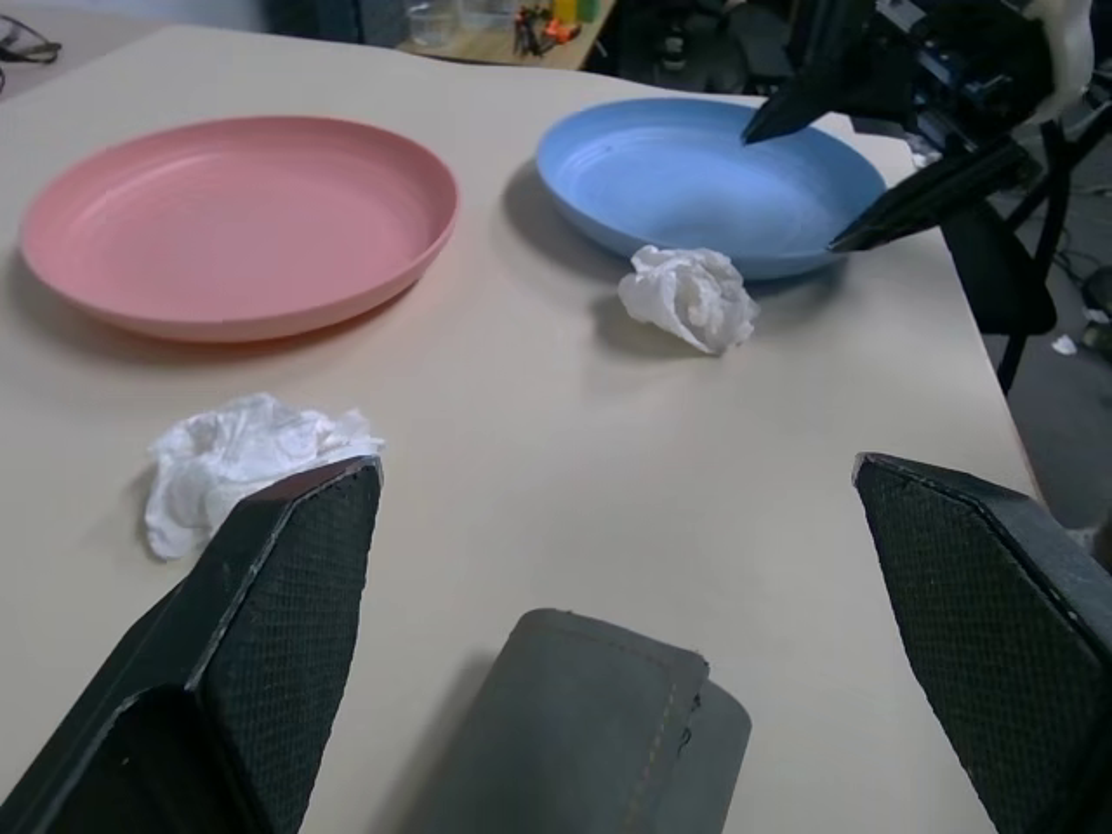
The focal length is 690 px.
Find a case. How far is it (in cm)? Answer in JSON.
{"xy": [598, 728], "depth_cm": 14.9}
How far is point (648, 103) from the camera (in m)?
0.459
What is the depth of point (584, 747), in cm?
14.6
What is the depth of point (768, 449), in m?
0.264
